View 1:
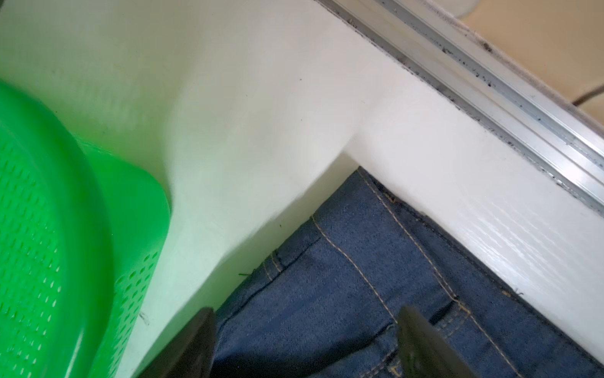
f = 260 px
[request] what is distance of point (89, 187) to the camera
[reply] 8.8 cm
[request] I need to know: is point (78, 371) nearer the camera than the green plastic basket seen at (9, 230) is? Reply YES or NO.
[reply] YES
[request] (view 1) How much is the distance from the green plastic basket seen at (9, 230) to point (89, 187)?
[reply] 18.0 cm
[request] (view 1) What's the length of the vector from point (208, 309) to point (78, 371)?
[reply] 4.4 cm
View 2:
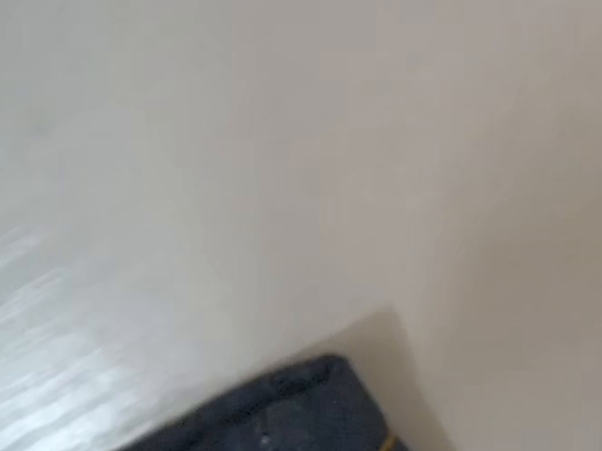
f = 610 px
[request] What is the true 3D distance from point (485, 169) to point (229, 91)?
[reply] 3.5 cm
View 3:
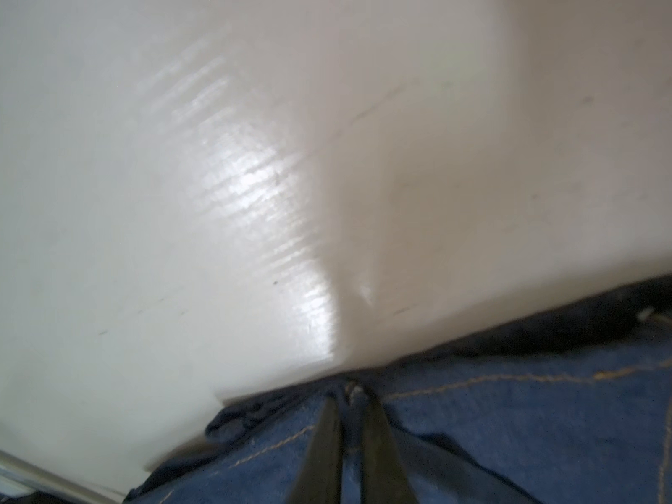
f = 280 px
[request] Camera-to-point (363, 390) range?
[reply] 9.2 cm
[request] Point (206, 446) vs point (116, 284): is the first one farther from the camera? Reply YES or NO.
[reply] YES
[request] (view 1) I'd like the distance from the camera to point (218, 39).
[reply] 17.0 cm
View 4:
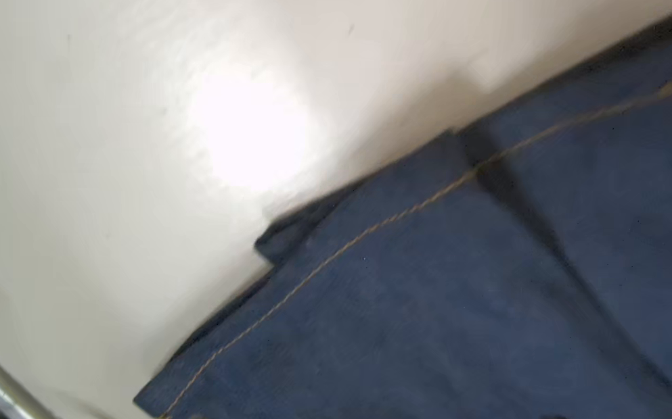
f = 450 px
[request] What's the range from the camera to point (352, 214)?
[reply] 15.2 cm
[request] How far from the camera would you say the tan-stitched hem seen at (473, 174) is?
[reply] 13.9 cm
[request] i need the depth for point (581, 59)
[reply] 12.2 cm
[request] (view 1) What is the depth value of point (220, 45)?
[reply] 17.0 cm
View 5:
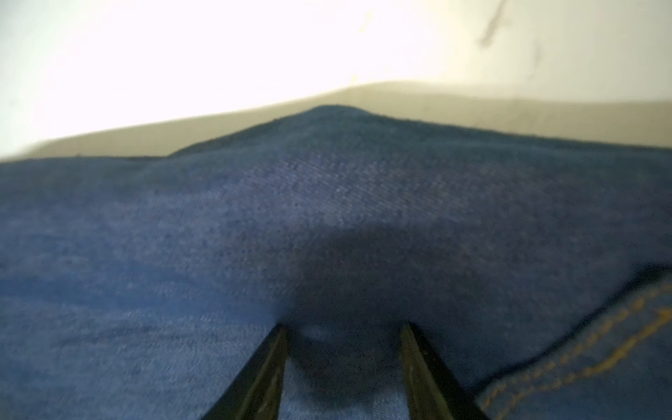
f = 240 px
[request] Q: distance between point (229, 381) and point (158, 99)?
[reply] 11.1 cm
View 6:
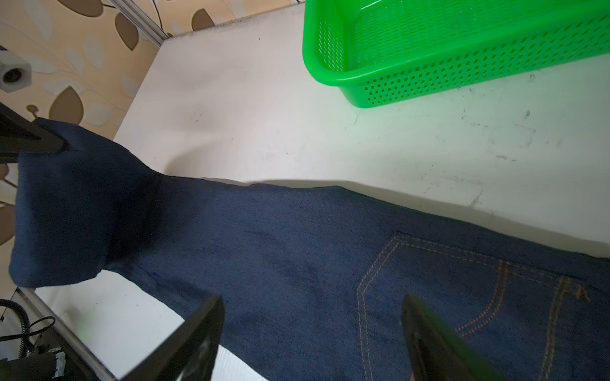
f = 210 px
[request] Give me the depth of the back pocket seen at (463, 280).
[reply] 19.0 cm
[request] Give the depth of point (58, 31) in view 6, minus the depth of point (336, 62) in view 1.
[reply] 36.1 cm
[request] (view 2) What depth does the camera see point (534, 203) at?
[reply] 8.0 cm
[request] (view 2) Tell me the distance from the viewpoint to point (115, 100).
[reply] 8.7 cm
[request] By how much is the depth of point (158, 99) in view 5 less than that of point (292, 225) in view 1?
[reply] 8.0 cm
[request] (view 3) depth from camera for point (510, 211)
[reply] 6.2 cm
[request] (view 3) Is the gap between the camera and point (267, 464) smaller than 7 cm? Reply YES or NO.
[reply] NO
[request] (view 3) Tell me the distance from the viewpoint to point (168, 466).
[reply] 14.1 cm
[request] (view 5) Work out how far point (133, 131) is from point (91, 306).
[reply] 6.8 cm
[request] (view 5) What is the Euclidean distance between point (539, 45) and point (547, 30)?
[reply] 0.5 cm
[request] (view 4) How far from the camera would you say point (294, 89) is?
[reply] 13.8 cm
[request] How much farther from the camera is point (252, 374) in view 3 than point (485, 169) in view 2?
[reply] 2.3 cm
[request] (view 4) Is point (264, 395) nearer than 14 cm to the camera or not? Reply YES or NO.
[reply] NO
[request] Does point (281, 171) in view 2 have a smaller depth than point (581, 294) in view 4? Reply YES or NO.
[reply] YES
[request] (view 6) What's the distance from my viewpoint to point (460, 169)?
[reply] 23.8 cm
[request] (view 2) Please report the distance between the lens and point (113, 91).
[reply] 8.7 cm
